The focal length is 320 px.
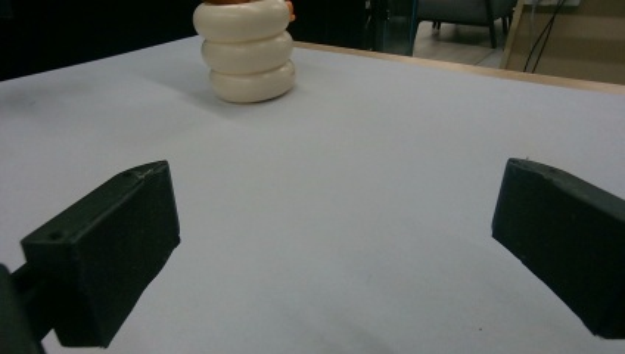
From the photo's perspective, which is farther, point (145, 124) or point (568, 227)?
point (145, 124)

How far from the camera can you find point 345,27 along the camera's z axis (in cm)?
150.8

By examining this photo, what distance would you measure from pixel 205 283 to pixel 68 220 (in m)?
0.118

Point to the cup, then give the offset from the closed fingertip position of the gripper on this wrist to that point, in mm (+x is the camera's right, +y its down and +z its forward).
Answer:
[245,50], offset (-77, -135, 213)

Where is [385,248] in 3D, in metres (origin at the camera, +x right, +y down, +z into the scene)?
(0.041, 0.040, 0.178)

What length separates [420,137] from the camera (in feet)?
0.906

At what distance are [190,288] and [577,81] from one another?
18.77 inches

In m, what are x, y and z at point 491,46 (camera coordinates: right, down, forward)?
(1.681, -1.218, 2.976)

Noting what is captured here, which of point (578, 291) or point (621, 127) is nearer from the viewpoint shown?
point (578, 291)

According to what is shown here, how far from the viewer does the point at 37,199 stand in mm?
237

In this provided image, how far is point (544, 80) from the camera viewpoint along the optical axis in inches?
15.59

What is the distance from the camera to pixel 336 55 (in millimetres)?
507

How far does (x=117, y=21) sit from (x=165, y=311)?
76.8cm

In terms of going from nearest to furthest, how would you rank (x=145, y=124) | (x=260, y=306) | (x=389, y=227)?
(x=260, y=306) < (x=389, y=227) < (x=145, y=124)

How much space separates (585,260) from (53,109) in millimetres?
495

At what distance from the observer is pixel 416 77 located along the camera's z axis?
40.1 centimetres

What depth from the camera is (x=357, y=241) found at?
18.5 centimetres

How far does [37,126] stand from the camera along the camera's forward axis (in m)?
0.345
